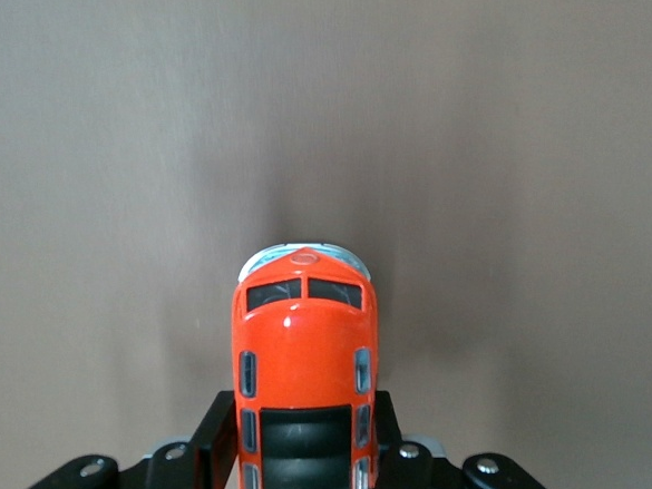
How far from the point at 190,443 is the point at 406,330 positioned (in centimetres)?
9.6

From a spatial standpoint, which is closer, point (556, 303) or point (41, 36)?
point (41, 36)

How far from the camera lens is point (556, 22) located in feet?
0.56

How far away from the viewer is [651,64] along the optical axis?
17.5 cm

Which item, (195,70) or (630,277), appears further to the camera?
(630,277)

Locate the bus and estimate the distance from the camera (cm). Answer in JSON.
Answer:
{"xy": [304, 391], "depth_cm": 12.1}

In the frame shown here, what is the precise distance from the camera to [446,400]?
0.19 m

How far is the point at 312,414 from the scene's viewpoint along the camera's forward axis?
0.12m

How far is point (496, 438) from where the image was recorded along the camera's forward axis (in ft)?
0.63

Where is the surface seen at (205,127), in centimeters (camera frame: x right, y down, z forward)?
(-4.6, -4.4, 16.5)

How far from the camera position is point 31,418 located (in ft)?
0.57

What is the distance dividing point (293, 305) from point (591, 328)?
144 millimetres

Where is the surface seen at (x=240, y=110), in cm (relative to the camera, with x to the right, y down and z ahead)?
(-3.3, -5.1, 16.5)

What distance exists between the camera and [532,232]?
0.18 meters

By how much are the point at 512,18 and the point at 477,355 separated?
0.454ft

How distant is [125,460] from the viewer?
0.588 feet

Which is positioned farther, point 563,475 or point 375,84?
point 563,475

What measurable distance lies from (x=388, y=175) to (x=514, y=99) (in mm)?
59
